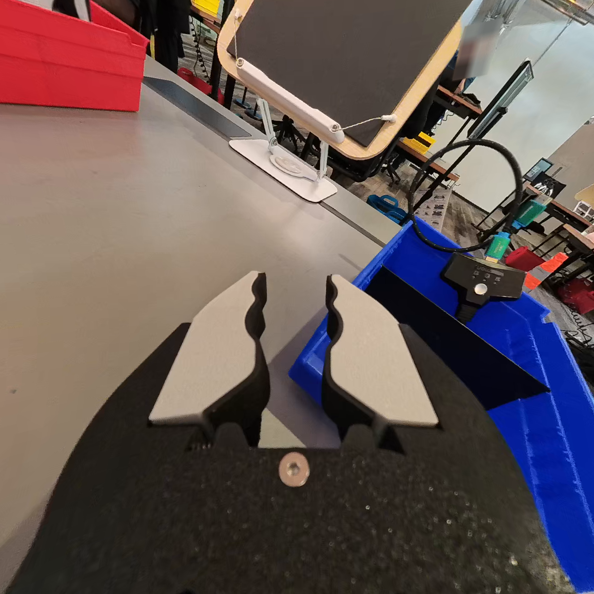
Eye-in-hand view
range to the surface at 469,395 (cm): 6.8
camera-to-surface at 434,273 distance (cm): 37.2
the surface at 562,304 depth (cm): 338.4
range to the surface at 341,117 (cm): 39.1
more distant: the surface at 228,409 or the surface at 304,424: surface at 304,424
